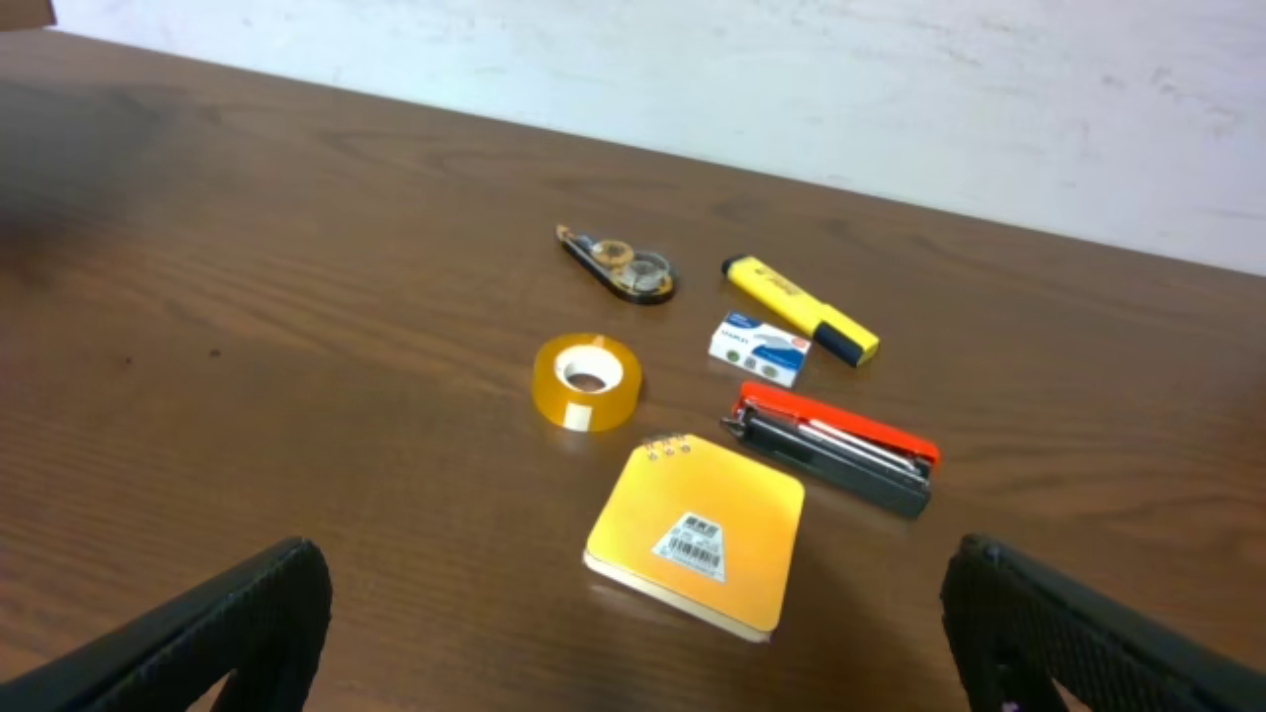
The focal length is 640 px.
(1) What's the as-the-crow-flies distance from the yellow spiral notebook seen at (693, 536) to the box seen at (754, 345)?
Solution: 0.138 metres
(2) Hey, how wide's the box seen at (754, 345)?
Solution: 0.030 metres
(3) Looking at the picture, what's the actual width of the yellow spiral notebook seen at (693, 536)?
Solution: 0.078 metres
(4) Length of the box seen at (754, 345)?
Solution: 0.051 metres
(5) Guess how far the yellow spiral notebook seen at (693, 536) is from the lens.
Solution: 0.266 metres
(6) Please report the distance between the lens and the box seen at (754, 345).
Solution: 0.368 metres
